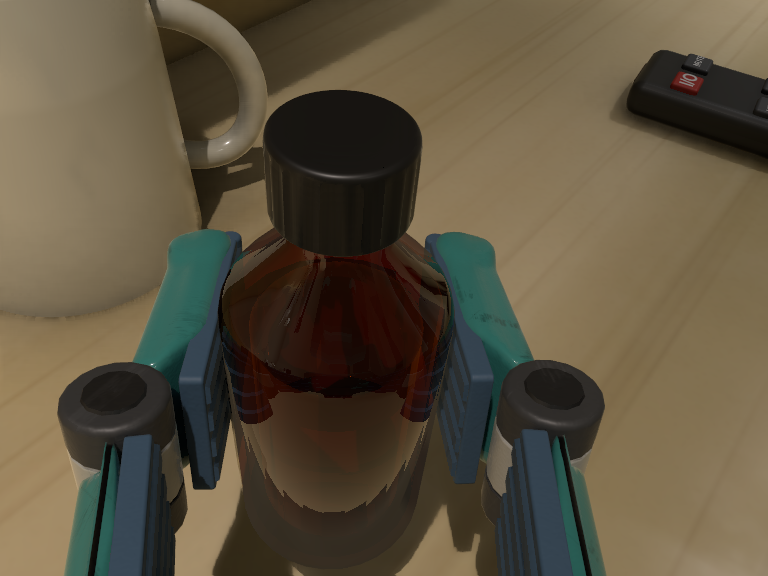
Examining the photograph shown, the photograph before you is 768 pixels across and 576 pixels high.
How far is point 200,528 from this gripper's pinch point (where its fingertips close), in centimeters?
7.8

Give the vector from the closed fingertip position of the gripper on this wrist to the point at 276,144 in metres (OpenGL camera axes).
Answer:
(-0.004, 0.025, 0.047)

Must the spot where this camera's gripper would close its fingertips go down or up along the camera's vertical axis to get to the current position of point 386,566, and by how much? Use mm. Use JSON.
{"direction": "down", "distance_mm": 62}

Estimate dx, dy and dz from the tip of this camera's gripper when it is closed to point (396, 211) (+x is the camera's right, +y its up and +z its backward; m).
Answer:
(0.011, 0.017, 0.044)

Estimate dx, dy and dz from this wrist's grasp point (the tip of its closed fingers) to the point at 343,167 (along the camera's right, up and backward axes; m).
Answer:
(0.004, 0.021, 0.050)

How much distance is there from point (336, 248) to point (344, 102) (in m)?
0.020

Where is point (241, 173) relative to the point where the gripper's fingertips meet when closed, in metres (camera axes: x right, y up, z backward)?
(-0.047, 0.052, -0.146)

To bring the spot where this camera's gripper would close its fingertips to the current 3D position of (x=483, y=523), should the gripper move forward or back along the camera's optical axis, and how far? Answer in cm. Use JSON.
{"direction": "forward", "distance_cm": 5.0}

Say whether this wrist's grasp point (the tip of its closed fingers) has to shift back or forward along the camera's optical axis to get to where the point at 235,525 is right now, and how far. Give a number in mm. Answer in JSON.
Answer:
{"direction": "forward", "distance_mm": 45}

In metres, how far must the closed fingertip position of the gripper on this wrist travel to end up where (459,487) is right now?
0.079

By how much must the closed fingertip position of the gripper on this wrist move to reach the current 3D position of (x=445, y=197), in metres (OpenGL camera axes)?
(0.033, 0.042, -0.144)

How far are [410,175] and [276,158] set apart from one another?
1.7 cm

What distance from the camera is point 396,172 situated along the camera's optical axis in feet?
0.287

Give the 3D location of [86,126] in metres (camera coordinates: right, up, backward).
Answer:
(-0.079, 0.043, -0.189)

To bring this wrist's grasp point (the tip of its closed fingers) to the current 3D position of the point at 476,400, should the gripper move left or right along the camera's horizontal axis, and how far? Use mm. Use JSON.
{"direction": "right", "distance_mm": 23}

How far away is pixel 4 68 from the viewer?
0.172 metres

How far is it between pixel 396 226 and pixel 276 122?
2.0 cm

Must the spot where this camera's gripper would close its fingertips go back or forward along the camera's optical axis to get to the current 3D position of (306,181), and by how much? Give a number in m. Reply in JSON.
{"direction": "back", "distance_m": 0.050}

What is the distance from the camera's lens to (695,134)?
32.2cm

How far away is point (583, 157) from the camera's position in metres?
0.306
